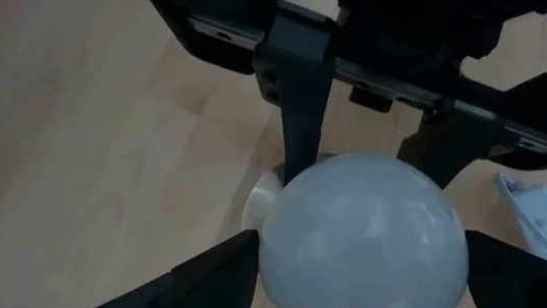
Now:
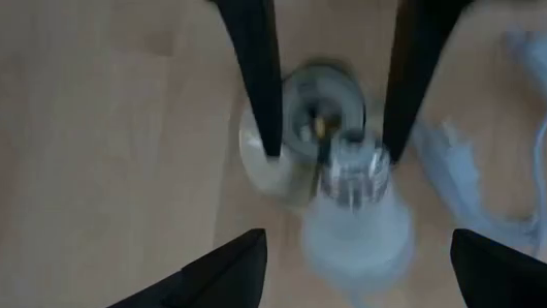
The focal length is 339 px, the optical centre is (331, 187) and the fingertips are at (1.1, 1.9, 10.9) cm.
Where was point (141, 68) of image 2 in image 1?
[168, 118]
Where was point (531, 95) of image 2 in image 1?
[510, 232]
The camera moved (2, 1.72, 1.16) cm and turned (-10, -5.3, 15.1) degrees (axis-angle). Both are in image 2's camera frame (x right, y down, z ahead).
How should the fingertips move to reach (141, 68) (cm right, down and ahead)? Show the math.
In image 1: (168, 118)
Lens distortion: small
Corrected for the turn = (168, 118) rotated by (10, 5.3, -15.1) degrees = (179, 100)
Disparity in x = 179 - 141 = 38 px
Pixels from centre = 179 - 331 = -152 px
Depth = (focal length × move right - pixels from centre × move ahead) / disparity = (339 × 2 - (-152) × 1.16) / 38 = (678 - (-176.32)) / 38 = 854.32 / 38 = 22.5 cm
Right of the camera = (x - centre x) × depth / focal length = (141 - 331) × 22.5 / 339 = -12.6 cm
Down from the camera = (y - centre y) × depth / focal length = (68 - 187) × 22.5 / 339 = -7.9 cm
From the fingertips = (right, down, depth) - fingertips = (-12.6, -7.9, 22.5) - (1.1, 1.9, 10.9) = (-13.7, -9.8, 11.6) cm
Between the fingers? no
